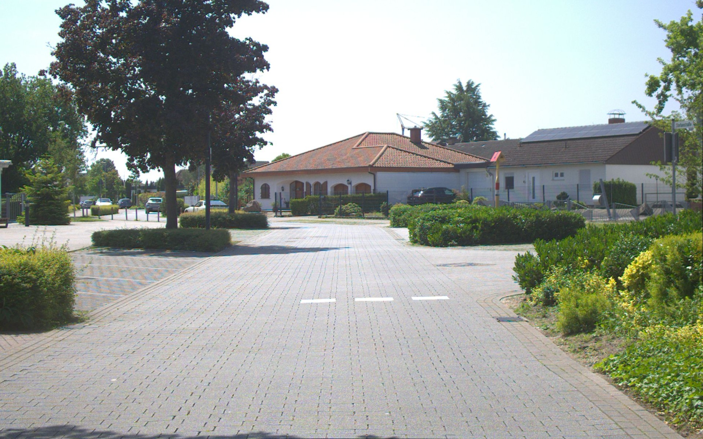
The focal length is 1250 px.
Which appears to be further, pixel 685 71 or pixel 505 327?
pixel 685 71

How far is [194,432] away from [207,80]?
26.8 m

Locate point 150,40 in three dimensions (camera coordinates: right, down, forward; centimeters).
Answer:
(-563, -492, 3547)

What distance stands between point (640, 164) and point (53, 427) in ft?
237

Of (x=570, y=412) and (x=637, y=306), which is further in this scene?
(x=637, y=306)

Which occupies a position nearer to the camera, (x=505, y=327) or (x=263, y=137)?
(x=505, y=327)

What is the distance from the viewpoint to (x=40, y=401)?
955 centimetres

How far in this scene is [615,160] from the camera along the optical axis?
76.5m

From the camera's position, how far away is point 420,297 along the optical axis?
17282 millimetres

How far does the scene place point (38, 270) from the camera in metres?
14.5

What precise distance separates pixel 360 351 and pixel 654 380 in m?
3.58

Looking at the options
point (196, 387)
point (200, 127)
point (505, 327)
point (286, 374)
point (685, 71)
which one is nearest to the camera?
point (196, 387)

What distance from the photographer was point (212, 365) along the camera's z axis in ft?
36.4

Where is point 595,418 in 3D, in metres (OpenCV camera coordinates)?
(1.66, 1.36, 8.46)

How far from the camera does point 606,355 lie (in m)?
11.3

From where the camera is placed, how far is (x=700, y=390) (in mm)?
8420

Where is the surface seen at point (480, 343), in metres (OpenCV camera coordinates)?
(1.31, 1.27, 12.50)

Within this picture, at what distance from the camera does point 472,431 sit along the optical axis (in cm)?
797

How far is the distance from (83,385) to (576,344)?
15.8 feet

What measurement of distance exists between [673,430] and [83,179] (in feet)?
232

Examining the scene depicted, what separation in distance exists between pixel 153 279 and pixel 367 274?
152 inches

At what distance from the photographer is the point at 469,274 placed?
21.4 meters

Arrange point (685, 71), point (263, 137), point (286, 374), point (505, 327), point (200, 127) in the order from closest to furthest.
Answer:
point (286, 374)
point (505, 327)
point (685, 71)
point (200, 127)
point (263, 137)
